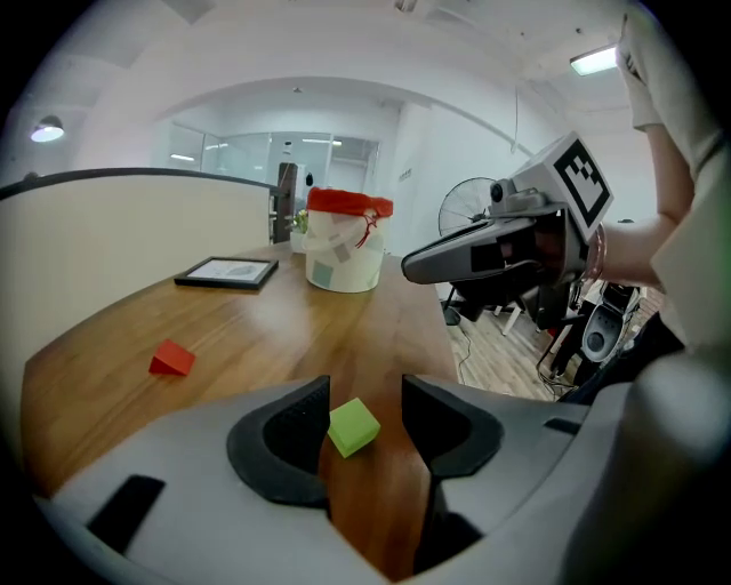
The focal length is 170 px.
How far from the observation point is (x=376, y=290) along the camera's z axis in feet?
1.275

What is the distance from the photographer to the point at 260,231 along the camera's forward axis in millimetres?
943

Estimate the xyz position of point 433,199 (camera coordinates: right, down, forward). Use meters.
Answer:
(0.655, -0.910, 1.514)

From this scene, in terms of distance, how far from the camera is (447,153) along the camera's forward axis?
131.2 centimetres

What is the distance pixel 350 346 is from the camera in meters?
0.219

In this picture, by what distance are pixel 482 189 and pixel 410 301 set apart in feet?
4.947

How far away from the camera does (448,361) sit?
216 mm

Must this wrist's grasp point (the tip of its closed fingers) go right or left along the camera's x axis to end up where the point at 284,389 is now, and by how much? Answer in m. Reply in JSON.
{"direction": "left", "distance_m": 0.047}

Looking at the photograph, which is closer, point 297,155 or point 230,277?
point 230,277

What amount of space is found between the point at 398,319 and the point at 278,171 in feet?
5.901

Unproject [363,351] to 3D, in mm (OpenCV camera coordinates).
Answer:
(-4, 77, 216)

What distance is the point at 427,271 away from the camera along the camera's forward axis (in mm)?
136

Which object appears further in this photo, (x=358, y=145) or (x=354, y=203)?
(x=358, y=145)

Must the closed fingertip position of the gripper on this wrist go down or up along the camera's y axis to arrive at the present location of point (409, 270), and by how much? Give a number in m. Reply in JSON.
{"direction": "up", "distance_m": 0.072}

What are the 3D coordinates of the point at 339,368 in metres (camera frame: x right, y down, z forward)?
(-0.031, 0.087, 0.185)

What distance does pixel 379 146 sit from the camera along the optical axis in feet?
8.749

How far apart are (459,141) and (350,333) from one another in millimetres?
2066

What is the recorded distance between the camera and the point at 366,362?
0.199 metres

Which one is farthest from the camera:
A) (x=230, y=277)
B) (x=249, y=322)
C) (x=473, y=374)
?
(x=473, y=374)

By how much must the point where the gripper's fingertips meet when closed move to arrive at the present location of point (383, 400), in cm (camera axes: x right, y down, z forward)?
(0.9, 5.6, 4.6)

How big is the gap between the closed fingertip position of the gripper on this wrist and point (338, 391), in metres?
0.077

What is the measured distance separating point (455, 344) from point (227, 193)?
1883mm

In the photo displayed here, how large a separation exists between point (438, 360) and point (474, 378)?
1.236 metres

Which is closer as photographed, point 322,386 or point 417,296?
point 322,386

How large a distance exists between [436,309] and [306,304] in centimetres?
26.3

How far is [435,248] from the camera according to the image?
0.429 ft

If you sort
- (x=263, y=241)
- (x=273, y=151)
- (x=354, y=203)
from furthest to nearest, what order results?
(x=273, y=151)
(x=263, y=241)
(x=354, y=203)
